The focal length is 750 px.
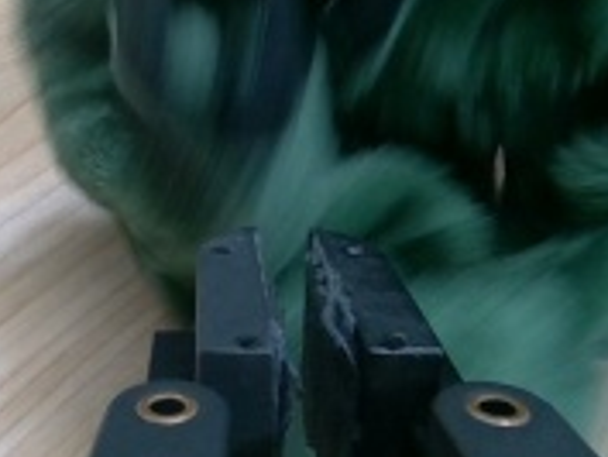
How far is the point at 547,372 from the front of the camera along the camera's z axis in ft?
0.474

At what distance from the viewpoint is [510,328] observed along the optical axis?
143 millimetres

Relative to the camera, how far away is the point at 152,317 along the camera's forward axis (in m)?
0.187

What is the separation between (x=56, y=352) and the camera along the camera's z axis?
167 mm

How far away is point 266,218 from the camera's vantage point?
0.138 meters

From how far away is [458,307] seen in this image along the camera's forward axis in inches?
5.68

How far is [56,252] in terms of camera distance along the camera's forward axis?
0.185 meters

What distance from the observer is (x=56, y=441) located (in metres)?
0.153
